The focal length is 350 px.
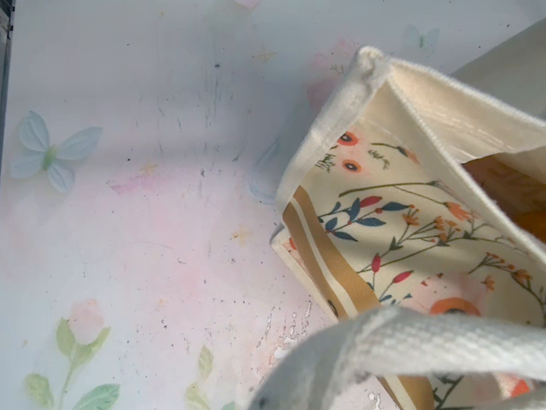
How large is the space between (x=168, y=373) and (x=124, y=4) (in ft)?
1.464

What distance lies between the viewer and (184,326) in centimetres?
36.9

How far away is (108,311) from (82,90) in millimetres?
265

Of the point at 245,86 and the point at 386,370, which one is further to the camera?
the point at 245,86

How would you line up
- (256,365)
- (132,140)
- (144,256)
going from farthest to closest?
(132,140), (144,256), (256,365)

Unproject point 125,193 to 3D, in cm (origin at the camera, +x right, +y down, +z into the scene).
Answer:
(-17.7, -1.1, 41.1)

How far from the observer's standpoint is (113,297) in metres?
0.377

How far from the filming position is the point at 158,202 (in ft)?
1.339

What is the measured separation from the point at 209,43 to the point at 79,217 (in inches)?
10.20

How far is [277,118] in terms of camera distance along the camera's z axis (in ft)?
1.436

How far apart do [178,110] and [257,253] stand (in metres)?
0.194

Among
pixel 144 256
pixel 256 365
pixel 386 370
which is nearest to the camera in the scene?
pixel 386 370

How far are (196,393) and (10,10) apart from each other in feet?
1.774

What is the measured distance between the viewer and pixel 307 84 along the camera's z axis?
45.0 cm

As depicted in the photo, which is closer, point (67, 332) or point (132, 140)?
point (67, 332)

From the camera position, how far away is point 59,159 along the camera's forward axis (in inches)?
16.68

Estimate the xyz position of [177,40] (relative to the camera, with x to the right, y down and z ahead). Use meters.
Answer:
(-0.127, -0.196, 0.470)

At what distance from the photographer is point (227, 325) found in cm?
37.1

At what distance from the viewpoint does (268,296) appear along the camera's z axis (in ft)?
1.246

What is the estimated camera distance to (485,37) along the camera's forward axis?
47.0 cm

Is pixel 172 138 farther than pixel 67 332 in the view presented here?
Yes

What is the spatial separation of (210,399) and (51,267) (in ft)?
0.753

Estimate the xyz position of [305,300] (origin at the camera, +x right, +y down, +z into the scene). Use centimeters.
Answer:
(3.3, 9.9, 38.0)
